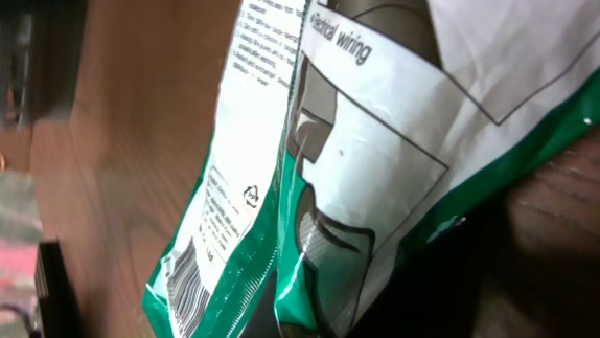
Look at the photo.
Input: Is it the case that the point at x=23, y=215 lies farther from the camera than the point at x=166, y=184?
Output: yes
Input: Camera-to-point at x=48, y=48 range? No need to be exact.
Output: 347 millimetres
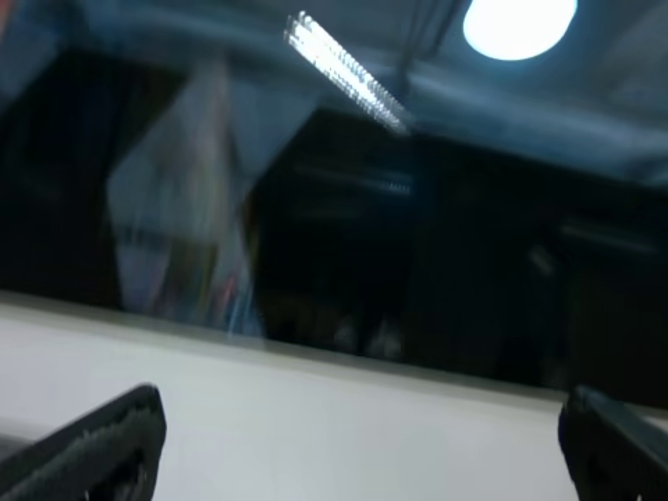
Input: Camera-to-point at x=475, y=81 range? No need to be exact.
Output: 721 millimetres
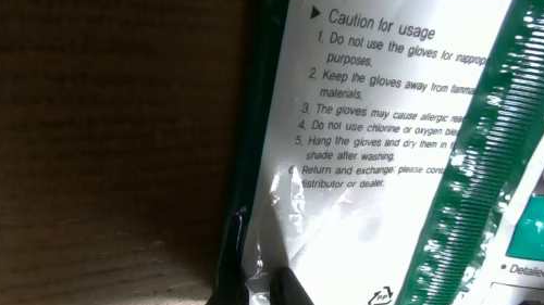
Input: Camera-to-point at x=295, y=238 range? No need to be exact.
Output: 85 millimetres
